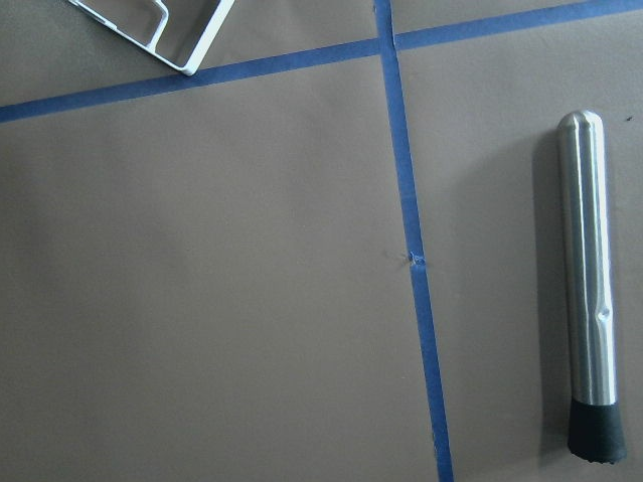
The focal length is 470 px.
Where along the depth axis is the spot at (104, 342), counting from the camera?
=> 31.4 cm
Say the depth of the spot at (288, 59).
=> 28.8 cm
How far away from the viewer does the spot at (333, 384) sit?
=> 30.8 cm
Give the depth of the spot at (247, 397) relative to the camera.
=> 31.3 cm
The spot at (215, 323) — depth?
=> 30.9 cm
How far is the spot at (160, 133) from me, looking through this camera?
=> 29.8 cm
